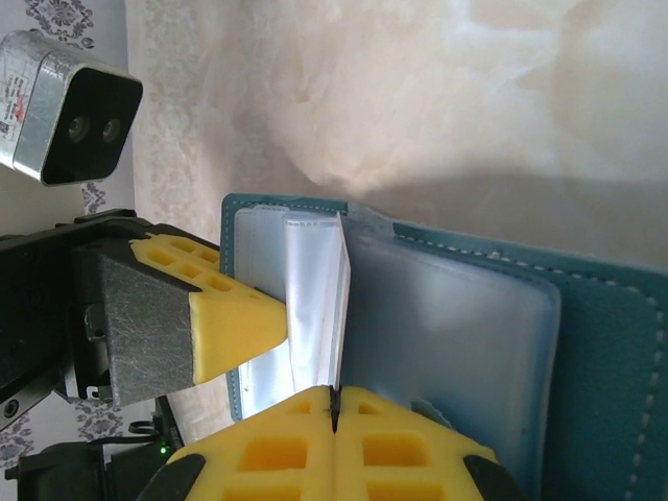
**Question:** Order point (405, 195) and the teal-blue card holder seen at (605, 346) by distance to the camera: which is closest?
**Answer:** The teal-blue card holder seen at (605, 346).

**Question:** Find the distance between point (15, 324) and the camera. Report lengths in millimeters.
**Answer:** 127 millimeters.

**Question:** Please tell me the depth of point (566, 126) as seen from the camera. Report lengths in millimeters.
**Answer:** 76 millimeters.

**Question:** Find the distance between point (531, 37) and the camera. Report lengths in millimeters.
**Answer:** 80 millimeters.

**Question:** How much is the distance from the teal-blue card holder seen at (605, 346) to point (405, 195) in millimeters?
**Answer:** 62 millimeters.

**Question:** Tell me how far into the scene point (290, 466) sits, measured from the camera. Report lengths in millimeters.
**Answer:** 72 millimeters.

**Question:** does the camera sit more than 30 millimeters from point (552, 349)
**Answer:** Yep.

**Question:** What distance separates point (626, 341) from the camera in millimeters?
**Answer:** 64 millimeters.

